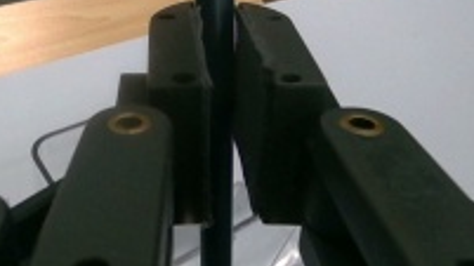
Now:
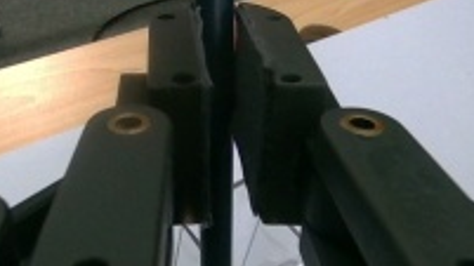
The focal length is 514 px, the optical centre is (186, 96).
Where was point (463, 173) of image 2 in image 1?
[401, 120]
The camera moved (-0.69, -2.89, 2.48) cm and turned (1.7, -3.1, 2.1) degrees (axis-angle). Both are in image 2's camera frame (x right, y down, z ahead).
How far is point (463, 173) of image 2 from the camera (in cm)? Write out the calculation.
Match in image 1: (401, 120)
Lens distortion: small
With the camera's turn undone = (401, 120) rotated by (-1.7, 3.1, -2.1) degrees = (436, 127)
Shift in y = 127 − 173 = -46 px
Pixels from centre = 127 − 96 = 31 px
Depth = (focal length × move down − pixels from centre × move ahead) ÷ shift = (514 × (-2.89) − 31 × 2.48) ÷ (-46) = (-1485.46 − 76.88) ÷ (-46) = -1562.34 ÷ (-46) = 34.0 cm
